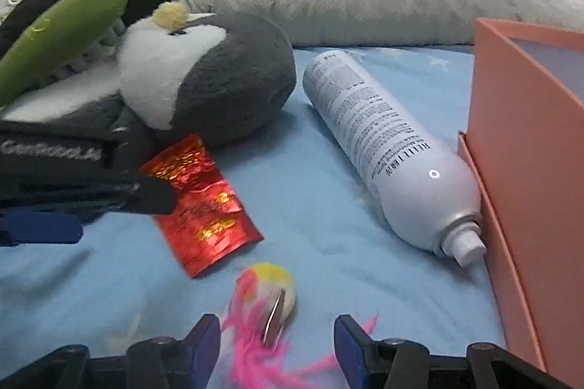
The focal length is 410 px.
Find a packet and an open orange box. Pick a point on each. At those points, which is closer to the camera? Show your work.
Packet: pixel (204, 212), depth ~ 26.8 cm
Open orange box: pixel (560, 173), depth ~ 12.8 cm
Depths: 12.8 < 26.8
Answer: open orange box
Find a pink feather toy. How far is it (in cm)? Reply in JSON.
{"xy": [270, 299], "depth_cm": 20.2}
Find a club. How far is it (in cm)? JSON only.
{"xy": [51, 47], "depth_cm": 25.3}
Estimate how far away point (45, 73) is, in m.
0.263
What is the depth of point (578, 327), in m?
0.110
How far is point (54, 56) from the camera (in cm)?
25.7
